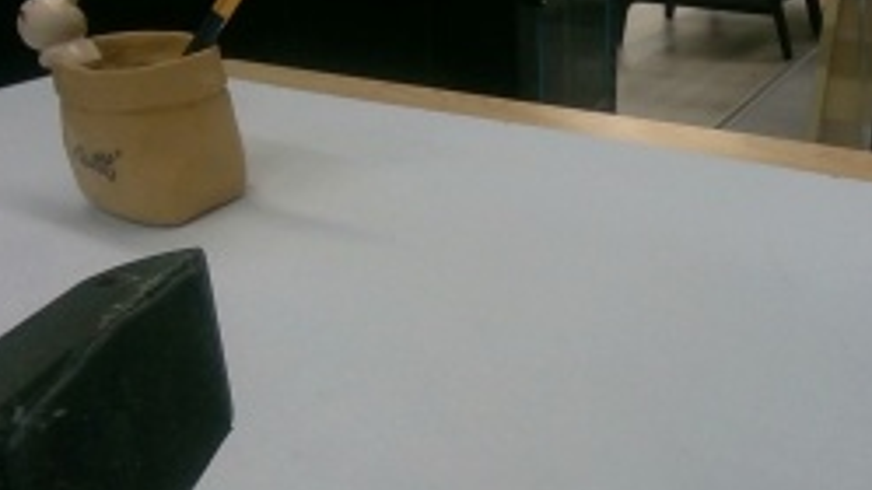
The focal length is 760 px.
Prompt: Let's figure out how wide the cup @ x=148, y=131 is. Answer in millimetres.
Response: 78 millimetres

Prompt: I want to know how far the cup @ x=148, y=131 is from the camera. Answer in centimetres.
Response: I'd say 34.2 centimetres.

